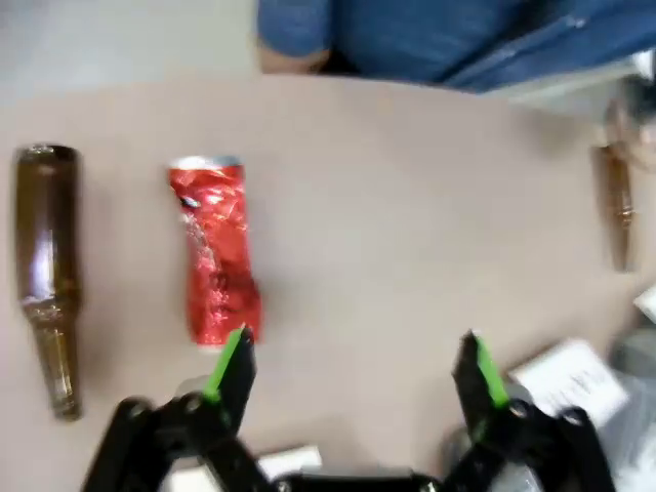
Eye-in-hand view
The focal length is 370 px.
Q: Between pixel x=554, y=171 and the red can at x=216, y=257, how far is it, in millimeters?
A: 428
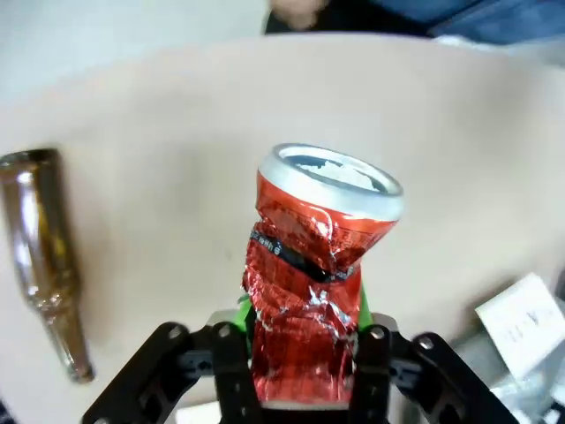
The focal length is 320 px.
Q: Between pixel x=137, y=87 and the red can at x=318, y=274, how far is it, in millimeters?
A: 196
